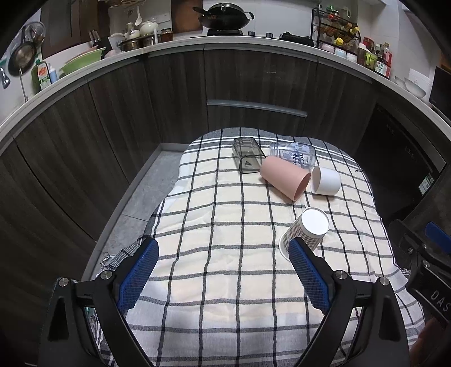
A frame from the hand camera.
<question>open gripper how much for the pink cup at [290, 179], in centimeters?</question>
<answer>6.6 centimeters</answer>
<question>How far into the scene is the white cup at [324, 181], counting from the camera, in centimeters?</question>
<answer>34.7 centimeters</answer>
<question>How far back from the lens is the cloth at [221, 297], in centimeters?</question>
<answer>24.6 centimeters</answer>
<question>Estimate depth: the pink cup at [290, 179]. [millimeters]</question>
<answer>344 millimeters</answer>
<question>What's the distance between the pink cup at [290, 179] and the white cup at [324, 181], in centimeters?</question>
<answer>9.1 centimeters</answer>
